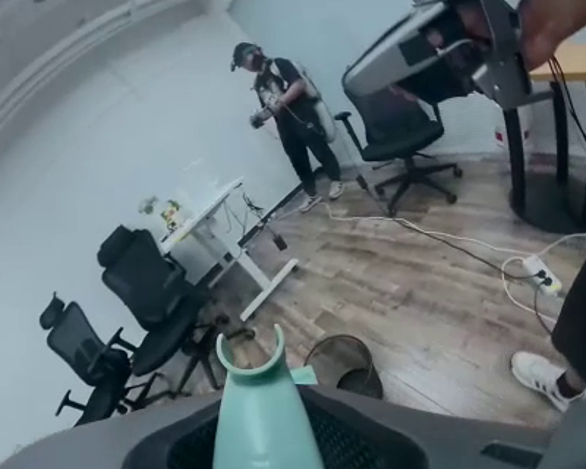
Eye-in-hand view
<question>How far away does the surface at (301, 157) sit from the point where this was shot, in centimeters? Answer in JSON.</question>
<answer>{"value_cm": 227.3}</answer>
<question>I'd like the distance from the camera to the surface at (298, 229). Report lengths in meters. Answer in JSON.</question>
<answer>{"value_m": 2.169}</answer>
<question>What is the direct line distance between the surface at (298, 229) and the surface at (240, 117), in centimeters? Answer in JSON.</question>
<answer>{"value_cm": 151.4}</answer>
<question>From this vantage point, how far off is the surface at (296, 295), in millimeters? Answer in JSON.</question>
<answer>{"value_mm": 1400}</answer>
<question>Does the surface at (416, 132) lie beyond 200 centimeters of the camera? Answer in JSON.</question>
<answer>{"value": false}</answer>
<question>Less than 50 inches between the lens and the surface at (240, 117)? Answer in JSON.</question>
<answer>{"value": false}</answer>
